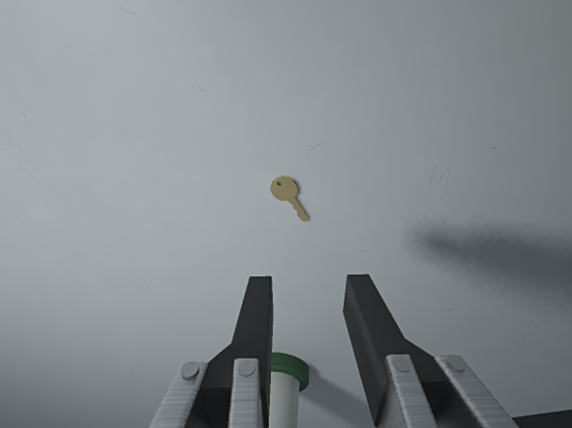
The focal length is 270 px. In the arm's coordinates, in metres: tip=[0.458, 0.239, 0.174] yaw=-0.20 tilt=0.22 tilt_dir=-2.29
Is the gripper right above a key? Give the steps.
Key: at (287, 193)
Spot straight below the gripper: (313, 182)
Offset right in the image ~ -0.019 m
Offset up in the image ~ -0.009 m
Image right, in the arm's axes = (cos(yaw), sin(yaw)) = (cos(-0.20), sin(-0.20)) = (0.980, -0.199)
Image up, in the arm's axes = (-sin(yaw), cos(yaw)) = (0.199, 0.980)
Move = offset right * image right + offset up * image up = -0.019 * (0.980, -0.199) + (-0.009) * (0.199, 0.980) = (-0.020, -0.005) m
Target = tip + move = (0.458, 0.239) + (-0.020, -0.005) = (0.438, 0.234) m
Length of the move = sqrt((-0.020)**2 + (-0.005)**2) = 0.021 m
Lined up (within 0.02 m)? 0.021 >= 0.02, so no
